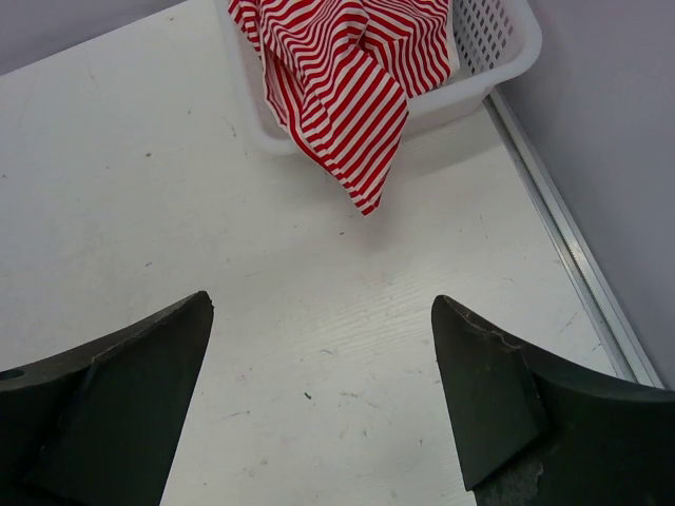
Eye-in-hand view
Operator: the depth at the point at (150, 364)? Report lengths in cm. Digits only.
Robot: 10.2
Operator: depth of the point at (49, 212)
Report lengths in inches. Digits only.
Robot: 20.1
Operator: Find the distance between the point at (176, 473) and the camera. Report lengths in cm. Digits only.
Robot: 40.2
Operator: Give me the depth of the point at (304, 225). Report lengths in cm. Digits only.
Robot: 44.7
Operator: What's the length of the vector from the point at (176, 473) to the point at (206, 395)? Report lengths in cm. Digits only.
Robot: 7.8
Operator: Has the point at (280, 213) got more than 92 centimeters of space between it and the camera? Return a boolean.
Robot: false
